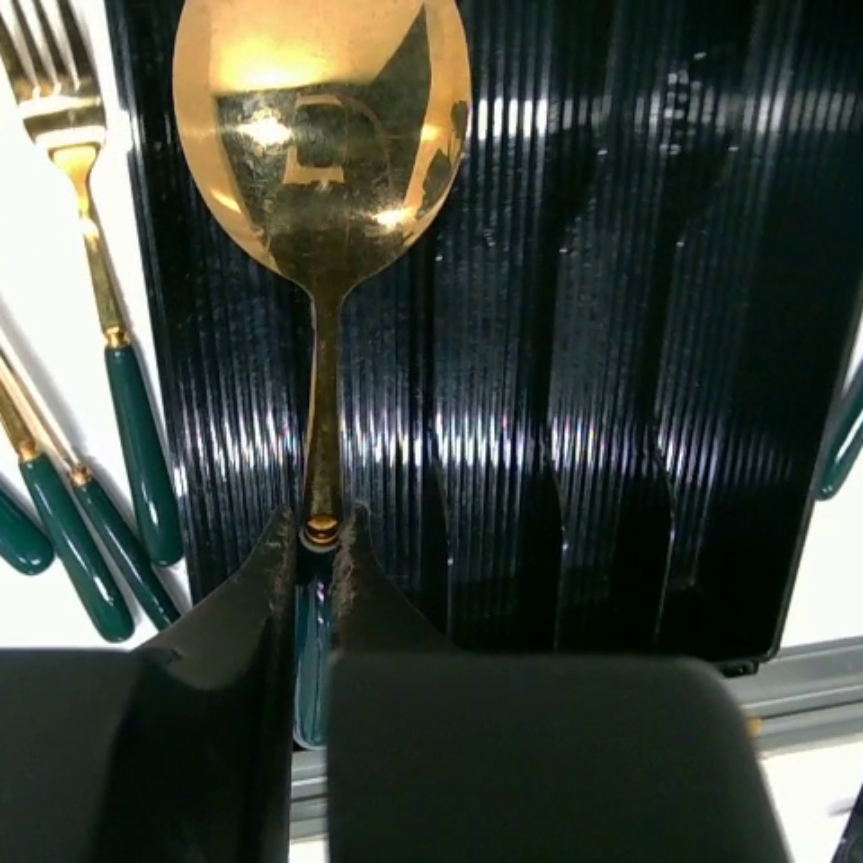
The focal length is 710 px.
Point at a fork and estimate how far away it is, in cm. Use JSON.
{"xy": [60, 99], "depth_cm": 20.0}
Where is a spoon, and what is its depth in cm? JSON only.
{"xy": [324, 108], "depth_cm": 11.5}
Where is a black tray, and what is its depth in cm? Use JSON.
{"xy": [693, 157], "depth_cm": 23.0}
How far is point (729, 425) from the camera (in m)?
0.27
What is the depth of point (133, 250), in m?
0.22
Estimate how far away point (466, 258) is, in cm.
23.2
